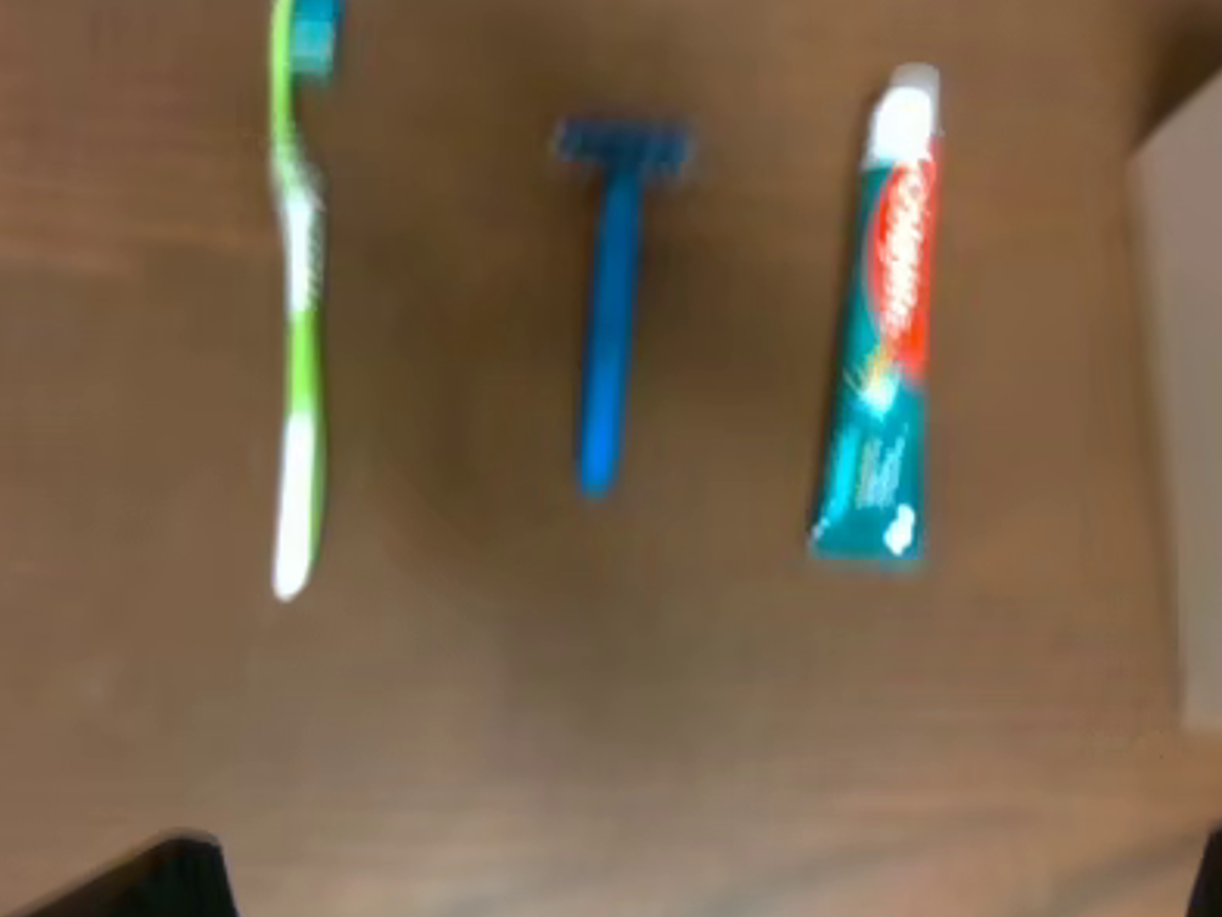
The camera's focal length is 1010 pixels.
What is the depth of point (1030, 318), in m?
0.33
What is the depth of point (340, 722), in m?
0.29
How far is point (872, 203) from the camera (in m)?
0.31
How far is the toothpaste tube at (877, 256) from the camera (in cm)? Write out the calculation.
True size: about 14.4 cm
Edges: (866, 557), (884, 94)
Size in the image = sqrt((884 - 866)^2 + (557 - 94)^2) = 463 px
Distance from the camera = focal length * true size / size in the image = 1010 * 14.4 / 463 = 31.4 cm
